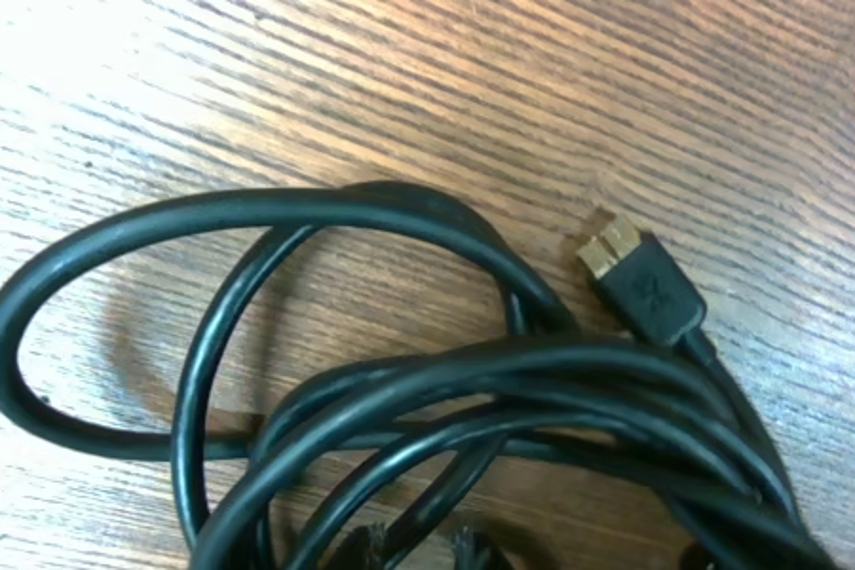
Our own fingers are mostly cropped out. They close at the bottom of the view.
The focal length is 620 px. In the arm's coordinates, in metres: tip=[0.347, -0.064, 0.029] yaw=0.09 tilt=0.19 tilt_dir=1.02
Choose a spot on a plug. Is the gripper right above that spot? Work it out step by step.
Plug: pixel (652, 301)
Going straight down, the gripper lands at: (409, 482)
Gap right in the picture: about 0.048 m
Gap up in the picture: about 0.034 m
Picture right, in the arm's axes = (cos(yaw), sin(yaw)) = (cos(0.09), sin(0.09)) = (0.996, 0.090)
Picture up, in the arm's axes = (-sin(yaw), cos(yaw)) = (-0.090, 0.996)
Move = gap right * picture right + gap up * picture up = 0.048 * (0.996, 0.090) + 0.034 * (-0.090, 0.996) = (0.045, 0.038) m
New position = tip + move = (0.347, -0.064) + (0.045, 0.038) = (0.392, -0.026) m
Distance to move = sqrt(0.045^2 + 0.038^2) = 0.059 m
Lined up (within 0.02 m)? 0.059 >= 0.02, so no
